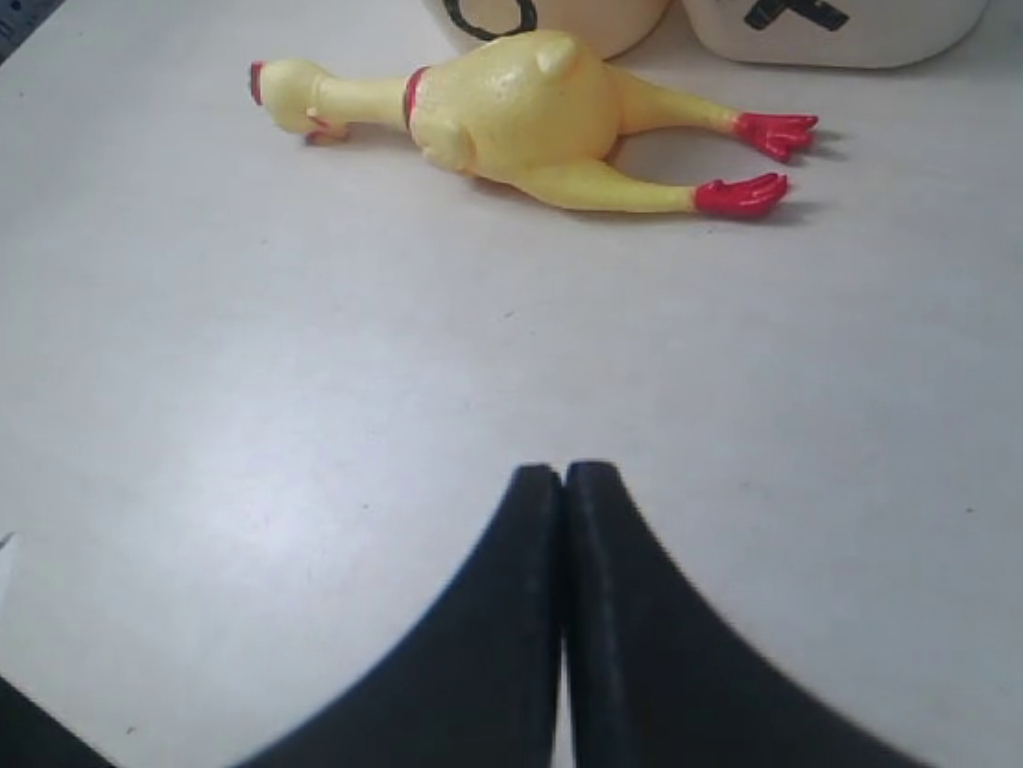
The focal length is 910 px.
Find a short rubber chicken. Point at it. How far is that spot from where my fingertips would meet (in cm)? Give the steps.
Where the fingertips would meet: pixel (559, 528), depth ≈ 12.0 cm
Short rubber chicken: pixel (527, 111), depth ≈ 45.9 cm
Forward = object depth − fingertip depth = 45.9 − 12.0 = 33.9 cm
Right of the fingertips ≈ -1.8 cm
Down from the fingertips ≈ -12.0 cm
Distance = √(forward² + right² + down²) = √(33.9² + (-1.8)² + (-12.0)²) = 36.0 cm
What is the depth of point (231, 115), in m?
0.68
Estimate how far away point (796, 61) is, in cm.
48.8
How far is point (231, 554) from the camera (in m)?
0.44
